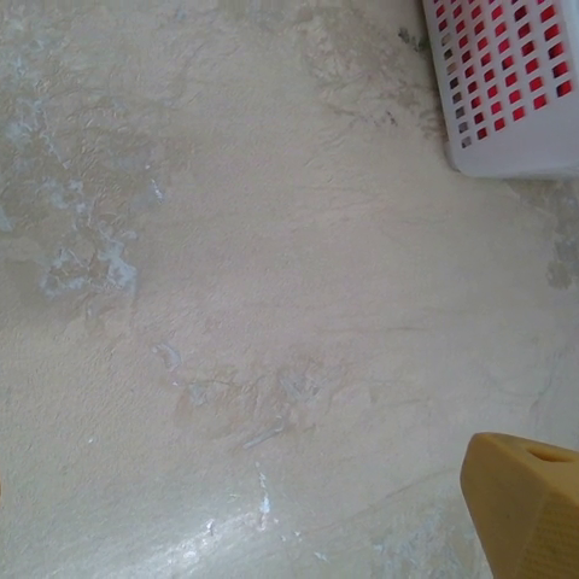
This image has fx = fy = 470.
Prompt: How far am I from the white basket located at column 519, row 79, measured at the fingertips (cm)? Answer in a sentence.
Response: The separation between the fingertips and the white basket measures 29.2cm.

